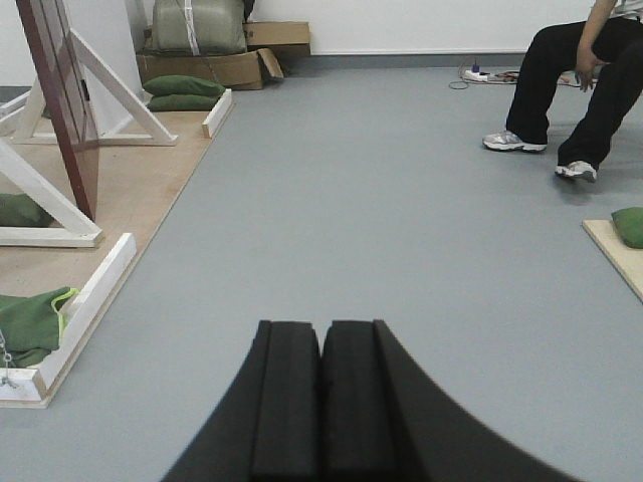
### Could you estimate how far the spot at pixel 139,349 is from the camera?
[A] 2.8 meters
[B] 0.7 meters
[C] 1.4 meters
C

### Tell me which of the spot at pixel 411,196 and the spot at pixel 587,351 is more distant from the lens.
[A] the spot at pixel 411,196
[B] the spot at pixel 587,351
A

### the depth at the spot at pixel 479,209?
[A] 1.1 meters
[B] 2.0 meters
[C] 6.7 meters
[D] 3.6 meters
B

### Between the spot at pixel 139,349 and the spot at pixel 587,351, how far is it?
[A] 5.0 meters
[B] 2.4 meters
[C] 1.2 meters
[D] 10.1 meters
C

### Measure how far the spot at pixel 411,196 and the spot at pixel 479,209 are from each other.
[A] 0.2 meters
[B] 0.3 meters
B

